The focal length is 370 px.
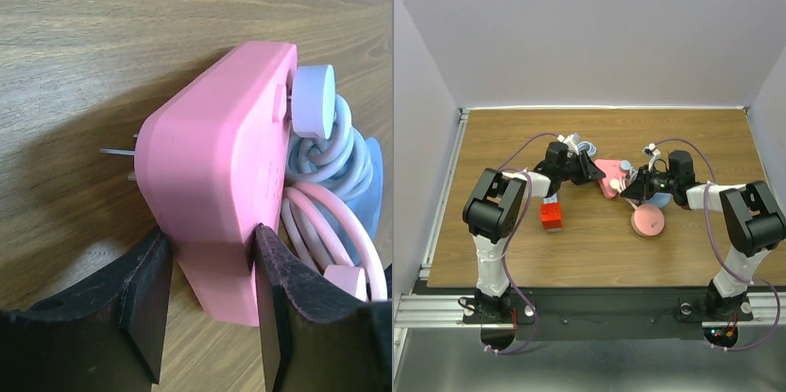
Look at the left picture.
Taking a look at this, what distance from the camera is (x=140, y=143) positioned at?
0.11 metres

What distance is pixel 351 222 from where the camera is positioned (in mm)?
180

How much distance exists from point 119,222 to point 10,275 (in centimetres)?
4.7

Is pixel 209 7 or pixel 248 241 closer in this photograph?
pixel 248 241

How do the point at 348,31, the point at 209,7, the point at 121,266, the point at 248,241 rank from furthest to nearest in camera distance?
the point at 348,31, the point at 209,7, the point at 248,241, the point at 121,266

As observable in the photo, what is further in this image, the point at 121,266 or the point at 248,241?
the point at 248,241

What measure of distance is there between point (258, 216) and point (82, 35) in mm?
100

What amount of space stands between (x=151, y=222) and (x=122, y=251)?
20 millimetres

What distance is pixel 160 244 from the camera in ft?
0.40

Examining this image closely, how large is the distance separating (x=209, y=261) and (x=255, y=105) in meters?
0.06

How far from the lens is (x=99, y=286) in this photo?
87 millimetres

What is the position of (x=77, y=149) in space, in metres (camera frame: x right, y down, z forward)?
(-0.047, -0.019, 0.152)

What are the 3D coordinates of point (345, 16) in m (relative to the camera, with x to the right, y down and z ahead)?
(0.131, -0.157, 0.310)

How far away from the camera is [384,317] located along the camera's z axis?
0.03 m

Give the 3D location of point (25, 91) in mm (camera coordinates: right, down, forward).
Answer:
(-61, -38, 137)

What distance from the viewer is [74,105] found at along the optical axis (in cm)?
15.0

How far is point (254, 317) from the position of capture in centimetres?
17.7

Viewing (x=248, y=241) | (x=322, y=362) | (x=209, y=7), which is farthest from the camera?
(x=209, y=7)

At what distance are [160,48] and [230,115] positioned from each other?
0.09 m

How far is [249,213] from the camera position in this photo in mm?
129

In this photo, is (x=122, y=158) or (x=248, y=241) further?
(x=122, y=158)

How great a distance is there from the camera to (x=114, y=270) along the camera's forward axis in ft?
0.32

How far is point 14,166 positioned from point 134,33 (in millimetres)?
78
